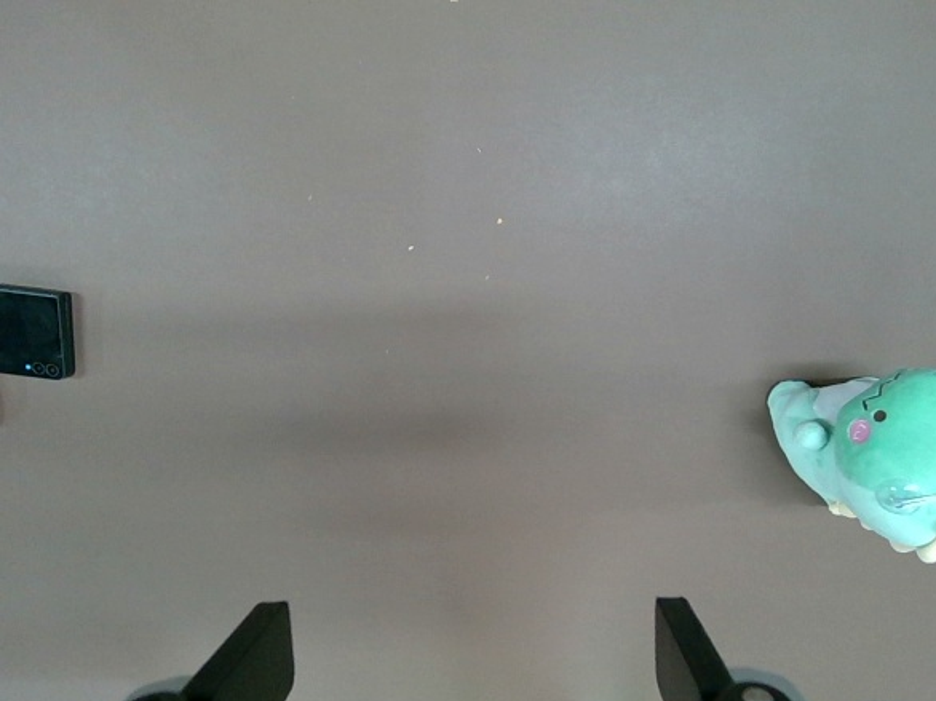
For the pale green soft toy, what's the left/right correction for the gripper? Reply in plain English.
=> The TCP must translate sideways to align with the pale green soft toy, by 26.7 cm right.
